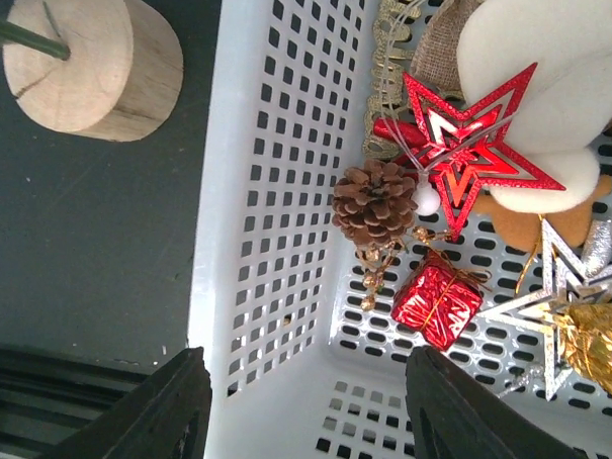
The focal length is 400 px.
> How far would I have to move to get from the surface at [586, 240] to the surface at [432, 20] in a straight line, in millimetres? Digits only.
133
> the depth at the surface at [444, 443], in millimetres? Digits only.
77
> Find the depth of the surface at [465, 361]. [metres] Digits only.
0.227
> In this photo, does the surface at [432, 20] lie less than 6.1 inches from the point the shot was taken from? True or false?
false
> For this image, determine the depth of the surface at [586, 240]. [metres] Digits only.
0.196
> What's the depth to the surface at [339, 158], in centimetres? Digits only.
21.6
